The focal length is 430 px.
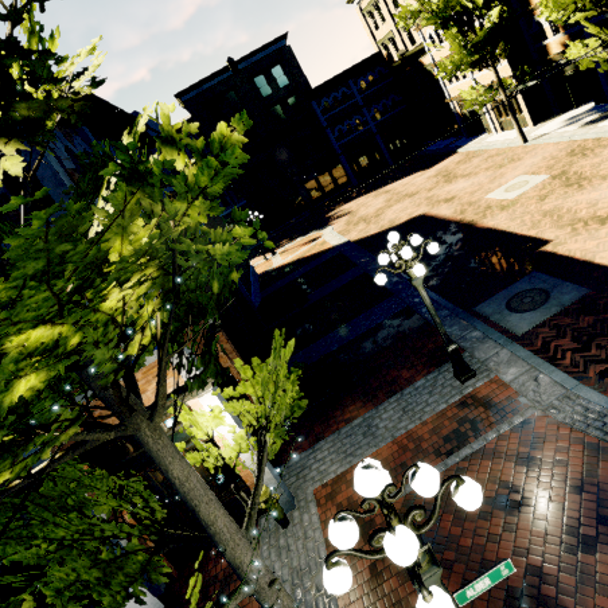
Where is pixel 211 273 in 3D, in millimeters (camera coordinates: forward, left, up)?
(4164, 878, 317)

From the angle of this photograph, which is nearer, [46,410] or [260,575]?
[46,410]

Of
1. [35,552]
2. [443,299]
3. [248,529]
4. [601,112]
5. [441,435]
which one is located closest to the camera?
[35,552]

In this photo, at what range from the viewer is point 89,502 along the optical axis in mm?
4879

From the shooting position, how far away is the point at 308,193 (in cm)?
4121

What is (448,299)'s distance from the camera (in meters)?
13.1

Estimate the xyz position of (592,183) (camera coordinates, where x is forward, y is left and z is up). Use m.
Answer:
(14.49, -10.22, 4.31)

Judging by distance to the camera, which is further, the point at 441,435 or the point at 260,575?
the point at 441,435

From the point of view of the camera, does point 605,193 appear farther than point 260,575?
Yes

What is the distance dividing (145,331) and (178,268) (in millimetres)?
784

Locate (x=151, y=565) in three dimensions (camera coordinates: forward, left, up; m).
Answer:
(4.27, 1.38, -2.34)

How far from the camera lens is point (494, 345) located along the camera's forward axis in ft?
32.6

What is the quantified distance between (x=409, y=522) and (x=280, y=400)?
2.71 meters

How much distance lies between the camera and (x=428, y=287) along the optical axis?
47.5 feet

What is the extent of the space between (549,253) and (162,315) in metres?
11.9

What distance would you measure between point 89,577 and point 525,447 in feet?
21.4

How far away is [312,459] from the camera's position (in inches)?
397

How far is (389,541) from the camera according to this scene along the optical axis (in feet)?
10.7

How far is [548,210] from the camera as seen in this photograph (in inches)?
573

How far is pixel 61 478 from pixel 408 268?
21.3 ft

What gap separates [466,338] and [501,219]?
24.7 ft

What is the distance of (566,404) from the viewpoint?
7.61 m

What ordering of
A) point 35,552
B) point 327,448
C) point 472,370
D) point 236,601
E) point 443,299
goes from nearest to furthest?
1. point 35,552
2. point 236,601
3. point 472,370
4. point 327,448
5. point 443,299
